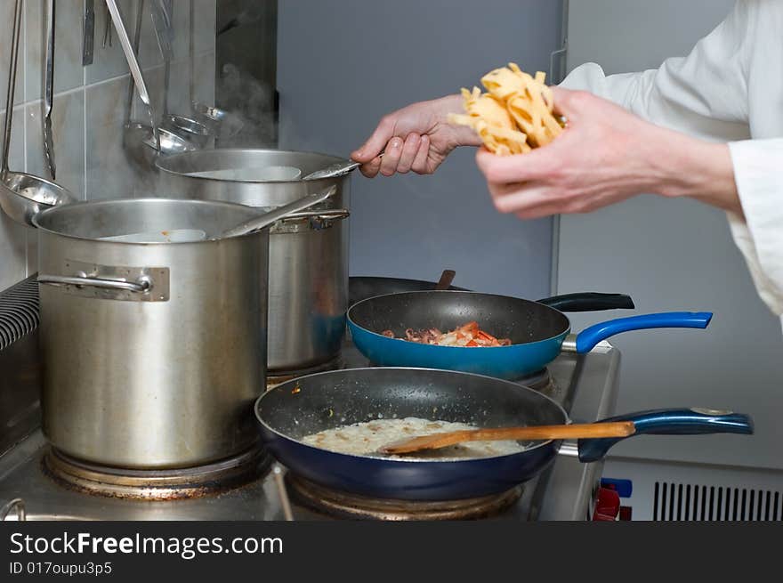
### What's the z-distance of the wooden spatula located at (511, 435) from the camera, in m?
1.49 m

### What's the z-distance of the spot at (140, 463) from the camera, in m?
1.47 m

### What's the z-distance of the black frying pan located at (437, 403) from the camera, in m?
1.66 m

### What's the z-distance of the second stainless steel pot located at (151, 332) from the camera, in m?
1.44 m

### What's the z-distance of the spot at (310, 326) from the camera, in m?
1.75 m

